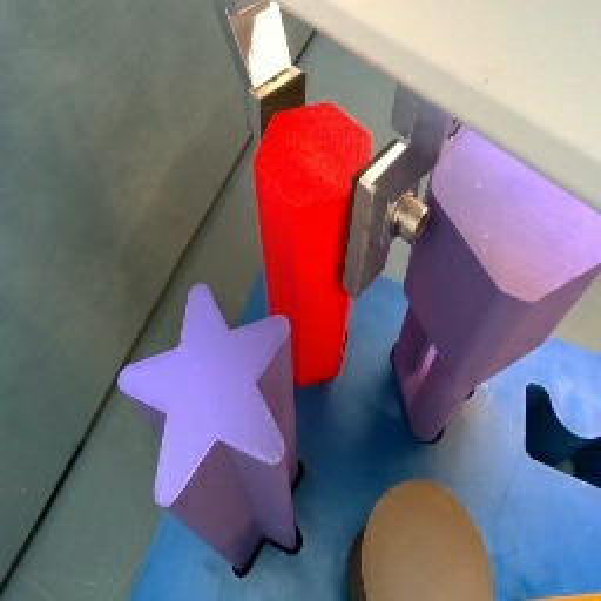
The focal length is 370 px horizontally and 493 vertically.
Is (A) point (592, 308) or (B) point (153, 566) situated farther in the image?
(A) point (592, 308)

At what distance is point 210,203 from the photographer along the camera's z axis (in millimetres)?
314

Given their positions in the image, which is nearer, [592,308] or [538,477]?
[538,477]

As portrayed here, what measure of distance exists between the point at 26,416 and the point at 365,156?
219mm

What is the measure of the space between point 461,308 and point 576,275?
0.094ft

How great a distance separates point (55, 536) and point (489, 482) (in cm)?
23.7

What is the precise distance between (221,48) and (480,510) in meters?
0.337

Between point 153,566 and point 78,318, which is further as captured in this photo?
point 78,318

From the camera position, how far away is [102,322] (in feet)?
0.805

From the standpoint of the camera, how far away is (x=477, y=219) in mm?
105

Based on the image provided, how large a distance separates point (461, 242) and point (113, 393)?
0.759ft

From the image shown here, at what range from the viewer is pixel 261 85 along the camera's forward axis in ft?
0.423

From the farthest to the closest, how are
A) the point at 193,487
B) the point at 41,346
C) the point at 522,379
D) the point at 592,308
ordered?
the point at 592,308, the point at 41,346, the point at 522,379, the point at 193,487

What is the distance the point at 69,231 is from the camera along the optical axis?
23.7 centimetres

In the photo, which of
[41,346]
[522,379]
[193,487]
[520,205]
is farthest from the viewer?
[41,346]

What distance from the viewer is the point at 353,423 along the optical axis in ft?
0.603

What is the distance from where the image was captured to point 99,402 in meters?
0.240

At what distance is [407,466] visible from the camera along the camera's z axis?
0.571 feet

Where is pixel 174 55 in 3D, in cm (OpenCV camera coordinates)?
(-9.8, -15.5, 30.3)

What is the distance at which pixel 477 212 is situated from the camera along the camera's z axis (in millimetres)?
106

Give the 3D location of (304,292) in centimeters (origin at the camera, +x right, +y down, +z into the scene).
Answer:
(0.4, -0.3, 13.6)

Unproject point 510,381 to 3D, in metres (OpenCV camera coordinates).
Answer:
(0.113, 0.031, 0.190)

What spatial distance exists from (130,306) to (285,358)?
0.673 ft
